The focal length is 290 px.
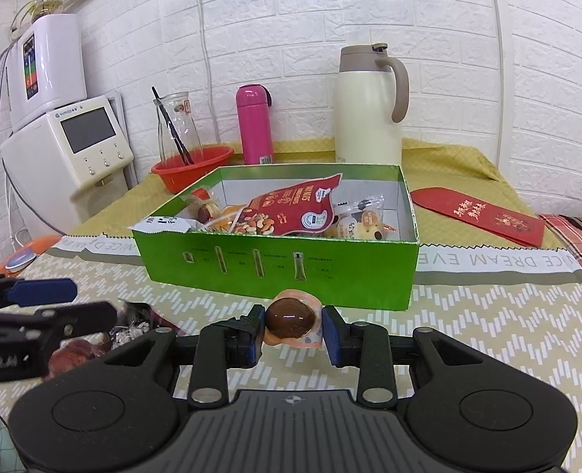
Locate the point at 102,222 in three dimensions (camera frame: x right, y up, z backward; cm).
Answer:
(-38.6, 2.9, -50.5)

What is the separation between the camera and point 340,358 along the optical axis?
0.308 feet

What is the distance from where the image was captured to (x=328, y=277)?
237mm

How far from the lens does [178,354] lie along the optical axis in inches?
3.40

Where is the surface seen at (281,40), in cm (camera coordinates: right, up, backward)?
(-2.2, 42.7, -53.0)

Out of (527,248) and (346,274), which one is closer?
(346,274)

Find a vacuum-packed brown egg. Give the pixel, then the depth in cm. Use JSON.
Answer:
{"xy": [289, 318], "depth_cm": 13.6}

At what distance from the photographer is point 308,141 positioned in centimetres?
62.8

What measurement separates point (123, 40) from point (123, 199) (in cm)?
46.6

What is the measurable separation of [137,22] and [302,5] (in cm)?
45.3

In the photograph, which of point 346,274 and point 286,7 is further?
point 286,7

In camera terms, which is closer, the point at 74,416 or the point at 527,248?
the point at 74,416

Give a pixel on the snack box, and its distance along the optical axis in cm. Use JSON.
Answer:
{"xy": [278, 271], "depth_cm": 24.8}

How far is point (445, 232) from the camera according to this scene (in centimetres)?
34.4

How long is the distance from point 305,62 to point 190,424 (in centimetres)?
65.2

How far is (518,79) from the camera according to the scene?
42.9 cm

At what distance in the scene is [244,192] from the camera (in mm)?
462

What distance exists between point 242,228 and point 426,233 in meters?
0.231

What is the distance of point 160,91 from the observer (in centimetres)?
64.1

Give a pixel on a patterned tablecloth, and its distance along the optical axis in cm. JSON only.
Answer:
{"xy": [488, 329], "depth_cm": 19.8}

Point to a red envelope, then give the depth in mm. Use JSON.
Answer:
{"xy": [481, 216], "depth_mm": 365}
